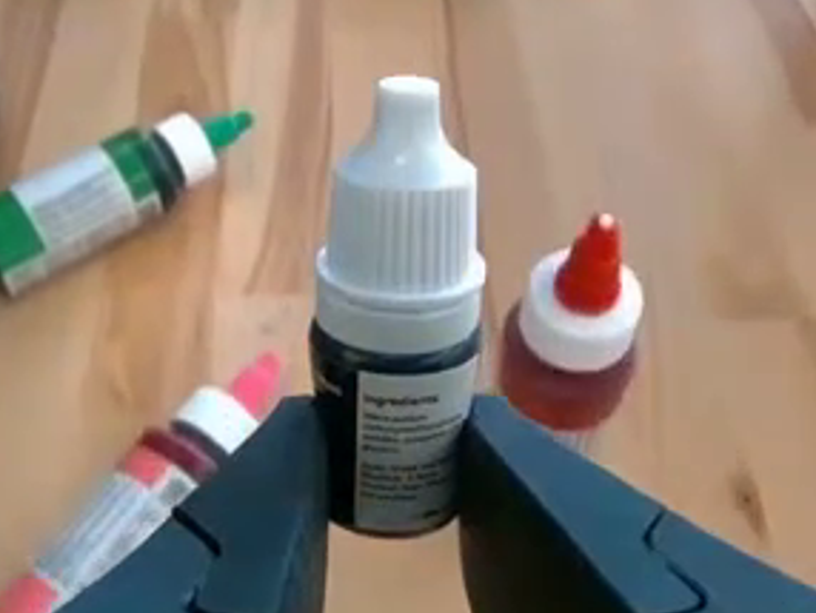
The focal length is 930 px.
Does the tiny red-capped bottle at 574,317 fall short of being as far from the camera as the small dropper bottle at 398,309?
no

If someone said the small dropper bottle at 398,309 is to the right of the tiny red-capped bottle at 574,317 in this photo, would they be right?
no

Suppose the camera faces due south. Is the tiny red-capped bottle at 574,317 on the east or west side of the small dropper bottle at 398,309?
west

